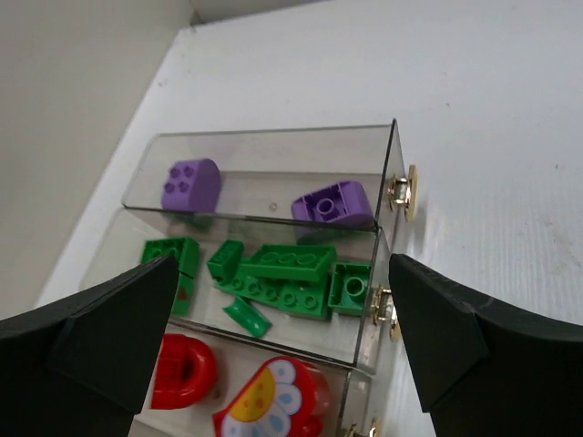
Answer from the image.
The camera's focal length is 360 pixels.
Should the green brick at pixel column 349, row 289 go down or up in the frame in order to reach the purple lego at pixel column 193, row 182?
up

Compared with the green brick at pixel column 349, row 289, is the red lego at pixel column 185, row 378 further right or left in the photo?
left

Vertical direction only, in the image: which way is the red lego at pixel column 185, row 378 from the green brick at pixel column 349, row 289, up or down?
down

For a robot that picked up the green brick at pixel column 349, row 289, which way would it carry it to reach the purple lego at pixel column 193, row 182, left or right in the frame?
left

